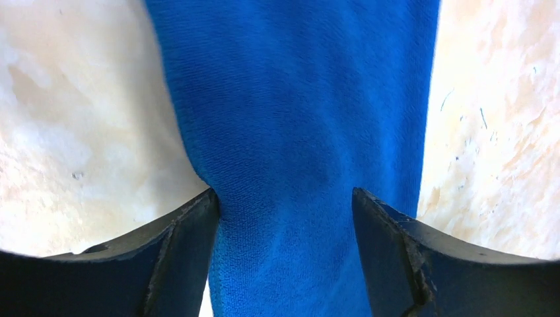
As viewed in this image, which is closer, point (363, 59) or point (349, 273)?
point (363, 59)

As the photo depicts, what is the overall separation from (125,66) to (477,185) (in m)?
0.290

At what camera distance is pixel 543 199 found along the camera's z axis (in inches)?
13.12

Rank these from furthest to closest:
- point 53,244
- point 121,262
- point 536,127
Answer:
point 536,127, point 53,244, point 121,262

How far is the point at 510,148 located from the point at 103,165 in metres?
0.323

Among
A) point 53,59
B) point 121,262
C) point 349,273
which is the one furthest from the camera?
point 349,273

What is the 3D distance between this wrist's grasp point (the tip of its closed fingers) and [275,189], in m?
0.012

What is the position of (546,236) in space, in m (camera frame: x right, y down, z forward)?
(0.348, 0.103, 0.375)

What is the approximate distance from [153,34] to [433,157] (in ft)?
0.668

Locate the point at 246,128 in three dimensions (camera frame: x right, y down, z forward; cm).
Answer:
(-1.9, -1.5, 14.3)

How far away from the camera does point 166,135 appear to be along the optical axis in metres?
0.132

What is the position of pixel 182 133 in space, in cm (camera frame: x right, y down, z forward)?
(-4.8, -1.2, 13.4)

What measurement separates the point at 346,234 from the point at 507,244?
0.266 m

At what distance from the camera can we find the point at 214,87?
13.1 cm

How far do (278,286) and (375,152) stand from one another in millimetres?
107

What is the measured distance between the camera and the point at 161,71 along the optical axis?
123mm

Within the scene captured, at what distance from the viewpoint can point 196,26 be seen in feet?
0.393

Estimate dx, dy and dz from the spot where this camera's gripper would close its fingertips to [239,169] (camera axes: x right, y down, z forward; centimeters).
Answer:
(-2.3, -1.4, -0.2)

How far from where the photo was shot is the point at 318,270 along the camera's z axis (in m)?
0.194

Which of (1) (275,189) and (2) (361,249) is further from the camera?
(1) (275,189)

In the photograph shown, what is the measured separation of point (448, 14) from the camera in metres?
0.178

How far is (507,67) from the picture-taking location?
22.1 cm

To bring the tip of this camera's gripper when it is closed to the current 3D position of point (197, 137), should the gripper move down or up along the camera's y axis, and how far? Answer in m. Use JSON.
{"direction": "up", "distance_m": 0.030}

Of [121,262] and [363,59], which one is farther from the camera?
[363,59]

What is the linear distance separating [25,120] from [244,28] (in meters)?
0.095

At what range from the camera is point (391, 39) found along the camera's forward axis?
0.537ft

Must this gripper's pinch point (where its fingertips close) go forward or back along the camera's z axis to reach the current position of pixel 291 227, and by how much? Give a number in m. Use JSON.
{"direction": "forward", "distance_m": 0.024}
